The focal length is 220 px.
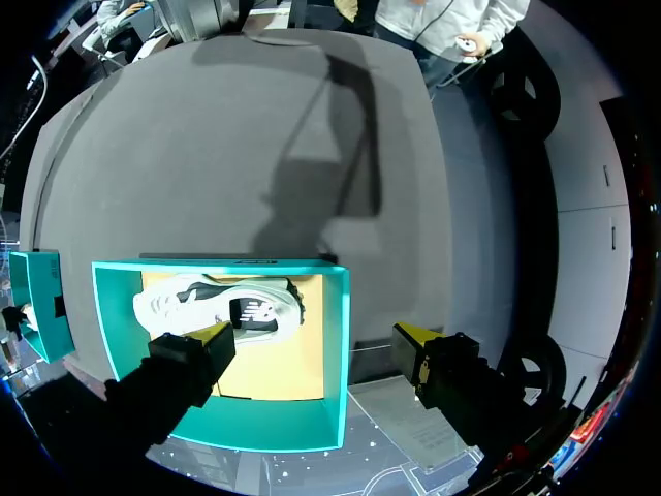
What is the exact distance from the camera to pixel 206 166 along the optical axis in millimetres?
344

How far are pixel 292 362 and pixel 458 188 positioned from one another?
1521 mm

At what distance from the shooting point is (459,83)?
4.436 ft

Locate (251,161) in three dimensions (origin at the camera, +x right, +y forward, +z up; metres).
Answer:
(-0.128, 0.357, 0.154)

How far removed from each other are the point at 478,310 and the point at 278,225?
171.8cm

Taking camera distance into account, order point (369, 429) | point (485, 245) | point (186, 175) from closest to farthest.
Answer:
1. point (186, 175)
2. point (369, 429)
3. point (485, 245)

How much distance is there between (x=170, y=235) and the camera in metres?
0.333

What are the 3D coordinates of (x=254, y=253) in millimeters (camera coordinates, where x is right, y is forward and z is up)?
(-116, 358, -11)

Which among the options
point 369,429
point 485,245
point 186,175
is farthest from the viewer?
point 485,245

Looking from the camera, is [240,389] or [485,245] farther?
[485,245]

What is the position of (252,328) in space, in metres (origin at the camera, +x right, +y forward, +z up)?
(-0.105, 0.300, -0.120)

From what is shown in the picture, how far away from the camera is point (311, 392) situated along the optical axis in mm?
363

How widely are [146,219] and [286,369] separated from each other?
0.398 m

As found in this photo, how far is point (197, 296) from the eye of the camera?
0.858 ft

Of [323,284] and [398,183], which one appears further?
[398,183]

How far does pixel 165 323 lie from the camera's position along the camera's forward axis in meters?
0.256

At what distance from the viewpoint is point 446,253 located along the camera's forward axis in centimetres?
41.7

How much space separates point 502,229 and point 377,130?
171.1 centimetres

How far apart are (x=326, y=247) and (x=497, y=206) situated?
1784mm

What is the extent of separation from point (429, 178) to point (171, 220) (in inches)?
20.56

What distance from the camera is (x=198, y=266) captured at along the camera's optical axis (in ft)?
0.734

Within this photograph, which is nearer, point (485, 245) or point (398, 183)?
point (398, 183)

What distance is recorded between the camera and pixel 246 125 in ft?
1.163
